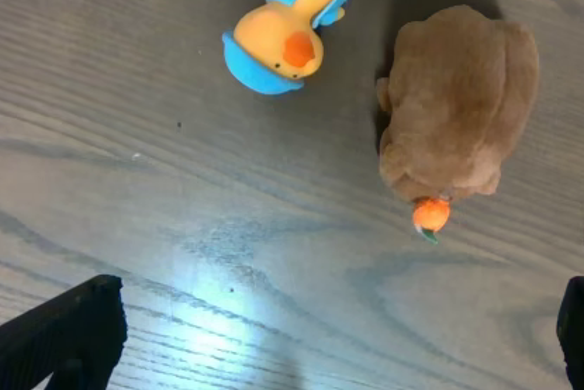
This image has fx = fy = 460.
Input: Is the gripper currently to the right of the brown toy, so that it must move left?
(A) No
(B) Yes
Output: A
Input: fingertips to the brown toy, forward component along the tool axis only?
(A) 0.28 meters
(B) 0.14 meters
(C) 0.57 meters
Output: B
